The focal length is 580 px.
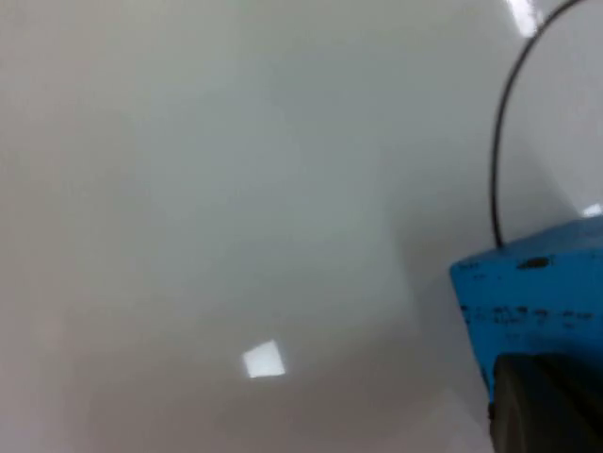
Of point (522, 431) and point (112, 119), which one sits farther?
point (112, 119)

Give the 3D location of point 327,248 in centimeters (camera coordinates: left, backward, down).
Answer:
(-0.6, -14.2, 0.3)

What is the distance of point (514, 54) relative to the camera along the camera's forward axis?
17.1cm

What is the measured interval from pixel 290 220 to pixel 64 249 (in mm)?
50

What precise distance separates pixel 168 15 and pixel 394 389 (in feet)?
0.342

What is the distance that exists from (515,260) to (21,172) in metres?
0.105

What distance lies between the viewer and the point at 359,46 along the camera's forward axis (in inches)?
6.02

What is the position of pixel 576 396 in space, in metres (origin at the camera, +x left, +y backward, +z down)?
(-0.046, -0.098, 0.027)

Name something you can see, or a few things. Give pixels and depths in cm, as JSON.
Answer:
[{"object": "blue cube", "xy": [537, 284], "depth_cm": 11.9}]

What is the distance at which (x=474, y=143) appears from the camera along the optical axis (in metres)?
0.162

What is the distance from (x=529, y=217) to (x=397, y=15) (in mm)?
67

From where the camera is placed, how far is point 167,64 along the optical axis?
13.4 cm

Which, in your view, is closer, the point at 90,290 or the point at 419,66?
the point at 90,290

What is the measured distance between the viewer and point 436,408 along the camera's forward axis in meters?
0.147

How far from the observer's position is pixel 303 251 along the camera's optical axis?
140mm

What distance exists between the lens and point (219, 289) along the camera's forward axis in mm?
131

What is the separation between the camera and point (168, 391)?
4.90 inches

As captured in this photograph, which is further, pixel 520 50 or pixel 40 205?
pixel 520 50
